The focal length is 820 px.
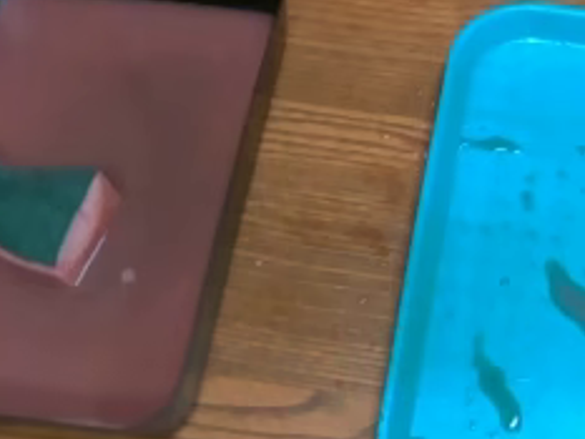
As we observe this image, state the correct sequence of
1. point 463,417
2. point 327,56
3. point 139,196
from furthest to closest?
1. point 327,56
2. point 139,196
3. point 463,417

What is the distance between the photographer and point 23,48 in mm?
508

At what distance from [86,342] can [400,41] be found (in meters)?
0.235

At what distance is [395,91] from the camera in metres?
0.462

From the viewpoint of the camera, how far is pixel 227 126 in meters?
0.462

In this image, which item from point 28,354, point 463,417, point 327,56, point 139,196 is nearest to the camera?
point 463,417

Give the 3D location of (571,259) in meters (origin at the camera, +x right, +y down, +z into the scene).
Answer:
(0.138, 0.019, 0.391)

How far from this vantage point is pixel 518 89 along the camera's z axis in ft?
1.462

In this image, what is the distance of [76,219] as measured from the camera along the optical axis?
1.367 feet

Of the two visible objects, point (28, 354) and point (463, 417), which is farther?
point (28, 354)

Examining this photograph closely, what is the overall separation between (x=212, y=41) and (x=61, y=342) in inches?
7.35

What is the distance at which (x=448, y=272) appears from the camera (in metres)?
0.399

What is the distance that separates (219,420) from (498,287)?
5.72 inches

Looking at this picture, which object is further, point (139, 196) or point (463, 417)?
point (139, 196)

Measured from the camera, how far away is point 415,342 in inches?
14.88

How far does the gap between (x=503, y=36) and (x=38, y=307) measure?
0.281 metres

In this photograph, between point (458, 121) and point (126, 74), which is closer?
point (458, 121)

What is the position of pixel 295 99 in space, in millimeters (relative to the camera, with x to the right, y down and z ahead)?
(4, -66, 470)

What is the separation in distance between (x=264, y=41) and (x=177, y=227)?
123 mm

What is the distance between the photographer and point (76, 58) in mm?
499

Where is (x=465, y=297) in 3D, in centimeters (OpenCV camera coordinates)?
(8.4, 3.8, 39.1)

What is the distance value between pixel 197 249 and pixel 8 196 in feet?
0.285

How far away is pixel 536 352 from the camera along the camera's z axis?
0.371m
